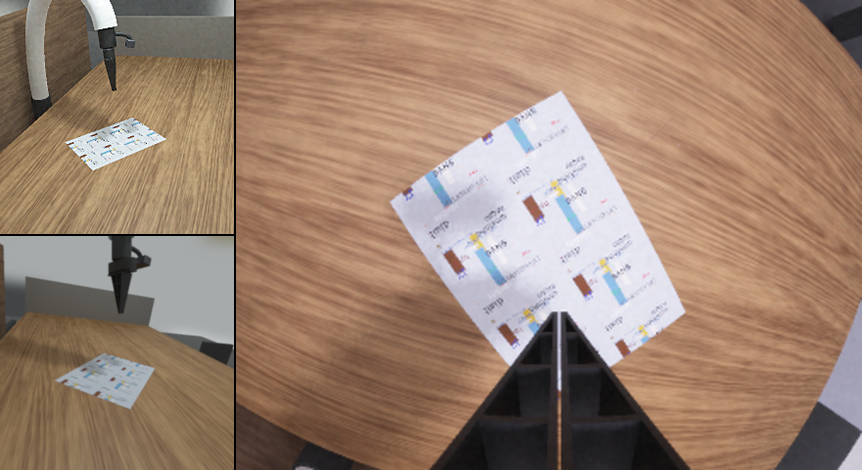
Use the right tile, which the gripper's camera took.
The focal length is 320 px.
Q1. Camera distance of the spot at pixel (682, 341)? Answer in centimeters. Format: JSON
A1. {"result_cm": 36.9}

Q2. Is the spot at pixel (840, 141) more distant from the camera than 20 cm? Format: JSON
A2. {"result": true}

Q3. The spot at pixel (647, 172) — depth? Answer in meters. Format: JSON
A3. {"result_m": 0.335}

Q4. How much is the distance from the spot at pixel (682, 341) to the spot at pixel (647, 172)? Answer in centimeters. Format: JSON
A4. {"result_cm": 21.8}

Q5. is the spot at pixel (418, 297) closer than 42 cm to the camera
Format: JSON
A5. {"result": true}

